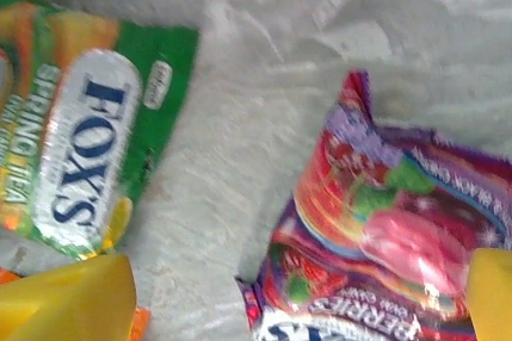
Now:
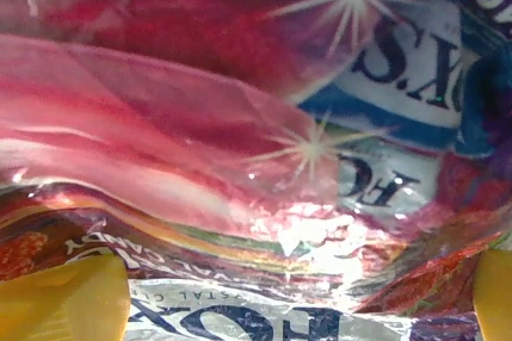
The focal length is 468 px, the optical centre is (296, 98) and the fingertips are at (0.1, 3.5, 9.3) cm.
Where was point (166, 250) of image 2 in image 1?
[389, 297]
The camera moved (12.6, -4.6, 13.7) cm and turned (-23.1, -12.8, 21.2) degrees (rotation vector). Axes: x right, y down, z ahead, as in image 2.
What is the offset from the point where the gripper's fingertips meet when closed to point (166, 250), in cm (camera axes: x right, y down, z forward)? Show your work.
In image 1: (389, 297)
Lens distortion: small
With the camera's turn undone = (389, 297) rotated by (23.1, 12.8, -21.2) degrees = (527, 42)
Parallax in x = 527 − 166 = 361 px
Pixels from centre = 527 − 296 = 231 px
Depth = (focal length × move right − pixels from centre × move ahead) / parallax = (468 × 12.6 − 231 × 13.7) / 361 = (5896.8 − 3164.7) / 361 = 2732.1 / 361 = 7.6 cm
Right of the camera = (x − centre x) × depth / focal length = (166 − 296) × 7.6 / 468 = -2.1 cm
Down from the camera = (y − centre y) × depth / focal length = (250 − 98) × 7.6 / 468 = 2.5 cm
From the fingertips = (right, down, depth) − fingertips = (-2.1, 2.5, 7.6) − (0.1, 3.5, 9.3) = (-2.2, -1.0, -1.7) cm
Between the fingers? maybe
